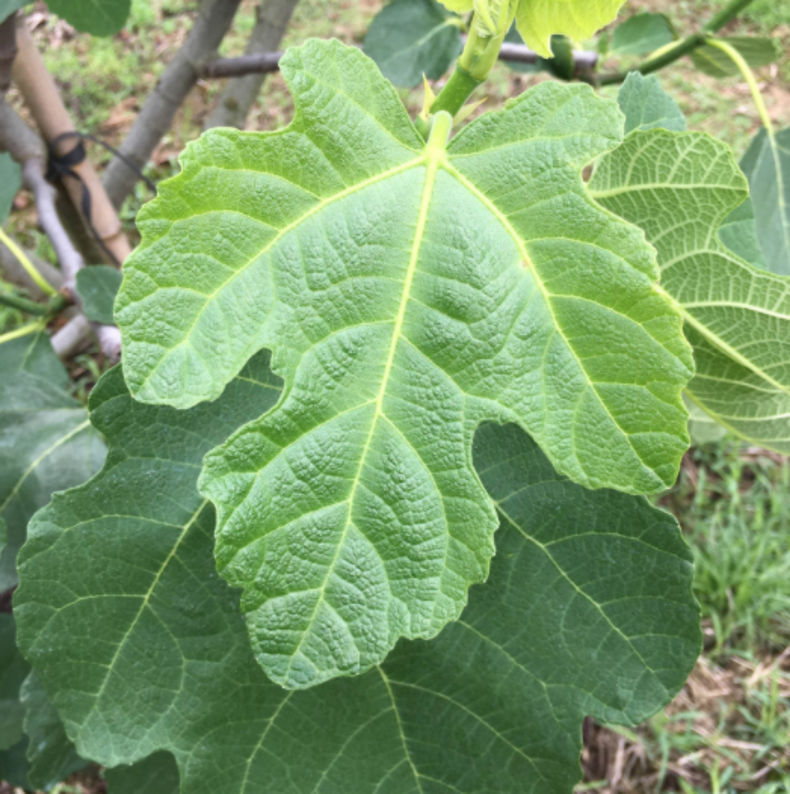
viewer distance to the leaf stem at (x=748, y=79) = 38 cm
